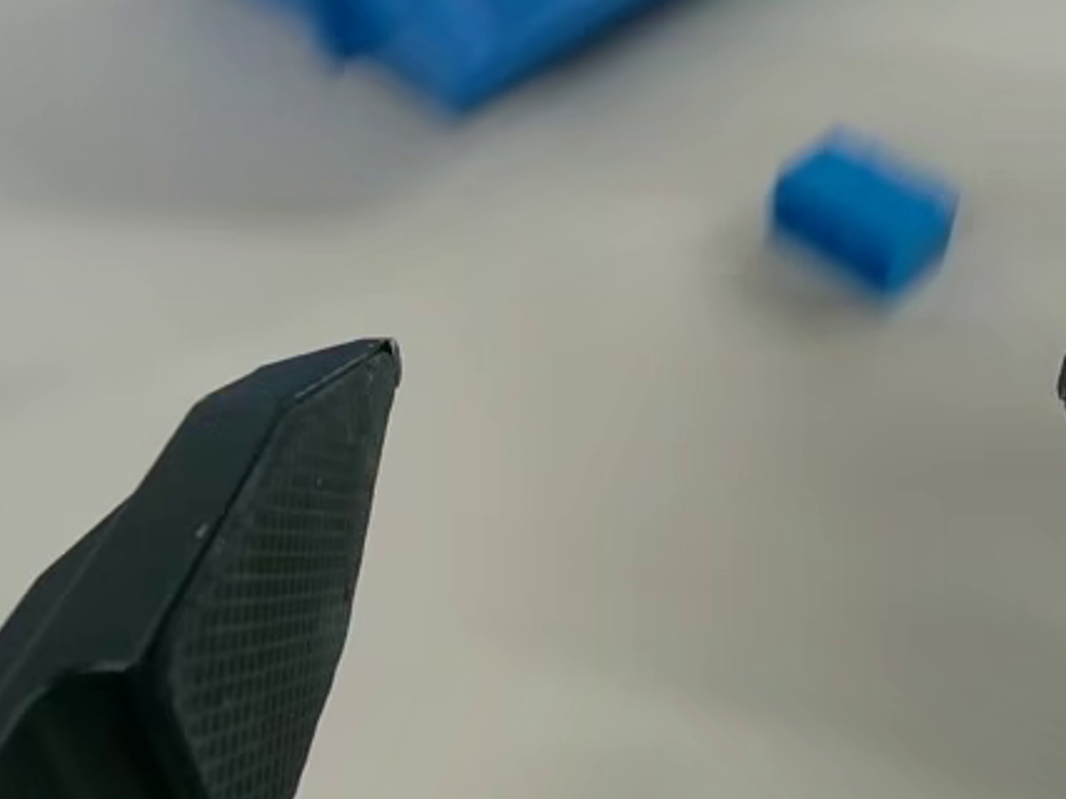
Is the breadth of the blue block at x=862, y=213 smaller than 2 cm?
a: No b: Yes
a

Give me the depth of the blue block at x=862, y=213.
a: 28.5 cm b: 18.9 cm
b

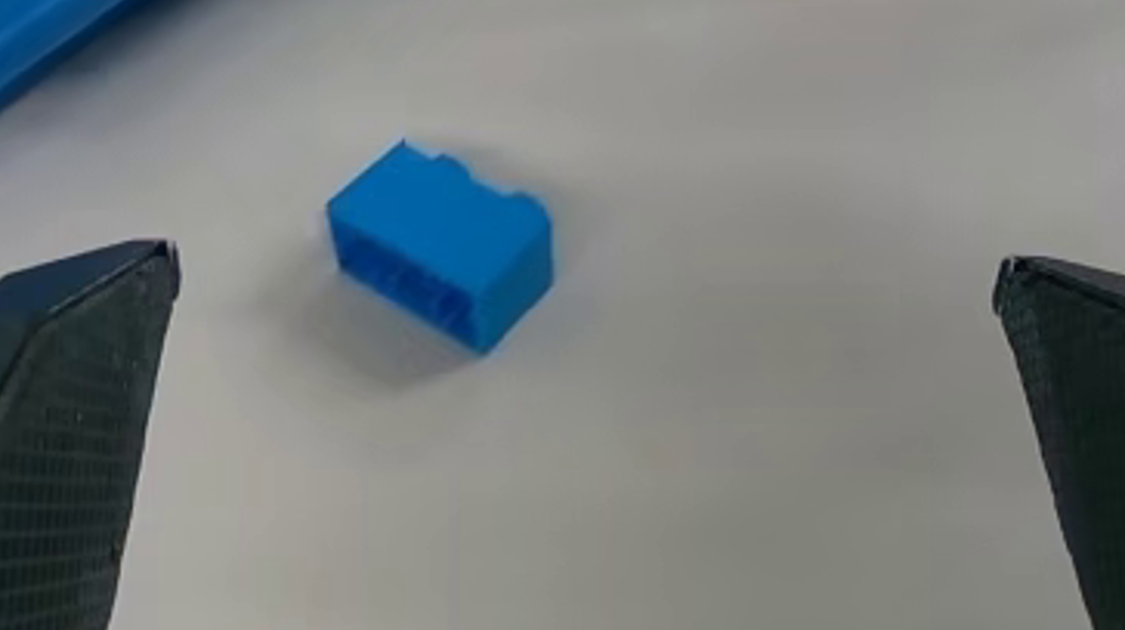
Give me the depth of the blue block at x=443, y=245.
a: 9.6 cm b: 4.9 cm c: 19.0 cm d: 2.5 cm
c

